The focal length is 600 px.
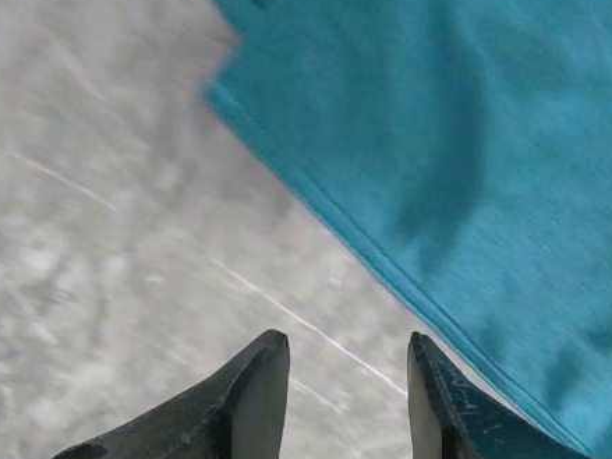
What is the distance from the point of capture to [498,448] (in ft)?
0.244

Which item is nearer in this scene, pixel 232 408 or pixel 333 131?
pixel 232 408

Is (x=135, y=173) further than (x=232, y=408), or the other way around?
(x=135, y=173)

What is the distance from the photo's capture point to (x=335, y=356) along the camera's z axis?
198 millimetres

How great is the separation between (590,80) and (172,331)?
0.149 meters

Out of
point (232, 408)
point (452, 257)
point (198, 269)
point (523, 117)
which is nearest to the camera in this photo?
point (232, 408)

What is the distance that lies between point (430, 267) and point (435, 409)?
8.6cm

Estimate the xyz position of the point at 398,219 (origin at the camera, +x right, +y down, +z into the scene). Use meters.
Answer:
(0.026, -0.003, 0.171)

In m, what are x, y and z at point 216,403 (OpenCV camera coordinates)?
(-0.014, 0.028, 0.096)

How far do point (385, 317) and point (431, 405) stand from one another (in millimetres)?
91

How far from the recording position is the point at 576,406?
0.610 ft

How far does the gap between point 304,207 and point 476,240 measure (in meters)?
0.050

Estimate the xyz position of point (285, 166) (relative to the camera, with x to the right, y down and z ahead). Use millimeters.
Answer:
(-5, -17, 170)

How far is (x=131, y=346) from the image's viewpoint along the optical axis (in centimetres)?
21.4

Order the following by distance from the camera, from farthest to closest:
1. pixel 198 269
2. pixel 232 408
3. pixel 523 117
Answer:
pixel 198 269 > pixel 523 117 > pixel 232 408

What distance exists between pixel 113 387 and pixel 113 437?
149mm

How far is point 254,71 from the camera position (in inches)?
6.28

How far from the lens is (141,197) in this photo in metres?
0.185

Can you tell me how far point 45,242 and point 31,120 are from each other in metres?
0.040

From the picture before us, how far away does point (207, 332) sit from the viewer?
0.204 meters

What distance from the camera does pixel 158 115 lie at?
0.172 metres

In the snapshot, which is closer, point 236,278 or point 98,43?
point 98,43

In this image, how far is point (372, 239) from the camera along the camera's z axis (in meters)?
0.175
